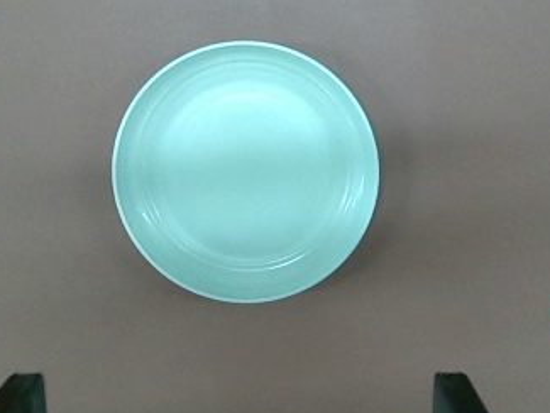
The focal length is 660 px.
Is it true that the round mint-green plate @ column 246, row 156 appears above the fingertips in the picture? yes
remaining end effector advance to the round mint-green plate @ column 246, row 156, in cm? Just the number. 34.6
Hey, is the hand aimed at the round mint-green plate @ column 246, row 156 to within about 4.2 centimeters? yes
